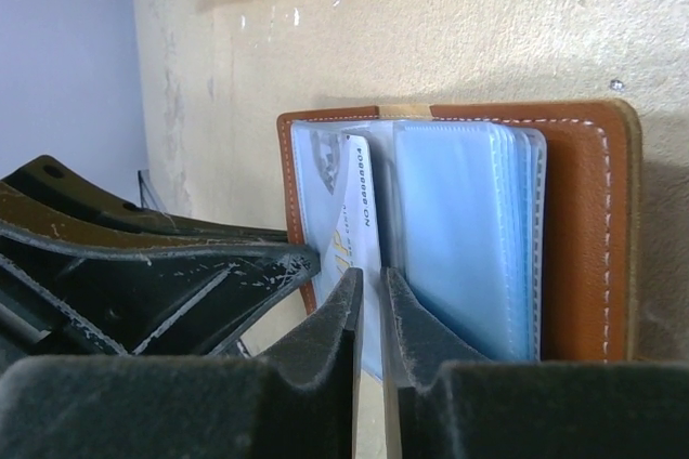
> Of the two objects the white credit card seen at (329, 151) and the card holder seen at (590, 129), which is at the greater distance from the gripper's fingertips?
the card holder
> In what sideways direction, relative to this photo, does the wallet seen at (581, 258) have to be moved to line up with the gripper?
left
> Along the camera's depth axis, is the white credit card seen at (329, 151) farther or closer than the wallet seen at (581, 258)?
farther
> To drag the card holder seen at (590, 129) across to the wallet seen at (581, 258), does it go up or down in the image?
down
